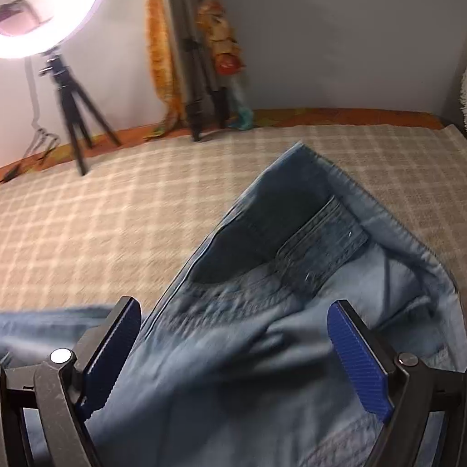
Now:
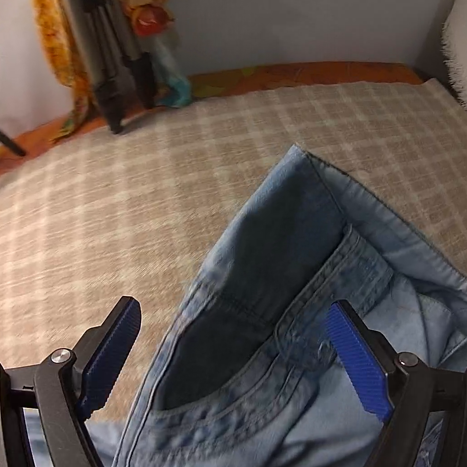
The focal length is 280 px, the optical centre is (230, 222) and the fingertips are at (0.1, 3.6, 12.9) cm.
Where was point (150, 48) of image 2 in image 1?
[227, 84]
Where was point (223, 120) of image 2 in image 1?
[272, 142]
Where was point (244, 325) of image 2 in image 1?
[257, 243]
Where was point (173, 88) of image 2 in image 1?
[241, 116]
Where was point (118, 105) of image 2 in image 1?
[200, 120]
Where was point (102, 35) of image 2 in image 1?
[194, 69]
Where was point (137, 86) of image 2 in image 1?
[215, 110]
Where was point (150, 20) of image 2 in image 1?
[229, 64]
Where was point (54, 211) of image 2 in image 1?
[141, 182]
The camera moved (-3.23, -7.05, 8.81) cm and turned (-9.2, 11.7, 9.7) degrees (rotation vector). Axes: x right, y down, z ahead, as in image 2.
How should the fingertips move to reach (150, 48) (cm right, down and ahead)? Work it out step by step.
In image 1: (227, 84)
Lens distortion: too large to triangulate
Estimated depth ≈ 24.4 cm
Right of the camera ≈ -8.4 cm
Down from the camera ≈ -18.3 cm
Offset = (right, down, depth) - fingertips = (-8.4, -18.3, 24.4) - (0.1, 3.6, 12.9) = (-8.5, -21.9, 11.5) cm
If I closed now, would that point be between the fingertips? no
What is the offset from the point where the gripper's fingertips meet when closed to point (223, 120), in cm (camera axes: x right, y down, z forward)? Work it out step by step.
In image 1: (272, 142)
Lens distortion: small
Without the rotation = (272, 142) rotated by (9.2, -11.7, -9.7) degrees = (197, 90)
Parallax in y = 90 - 120 = -30 px
Pixels from centre = 90 - 222 = -132 px
Depth = (focal length · move down - pixels from centre · move ahead) / parallax = (280 · (-7.05) - (-132) · 8.81) / (-30) = (-1974 - (-1162.92)) / (-30) = -811.08 / (-30) = 27.0 cm
Right of the camera ≈ -0.8 cm
Down from the camera ≈ -10.3 cm
Offset = (right, down, depth) - fingertips = (-0.8, -10.3, 27.0) - (0.1, 3.6, 12.9) = (-0.9, -13.9, 14.1) cm
If I closed now, would that point be between the fingertips? no
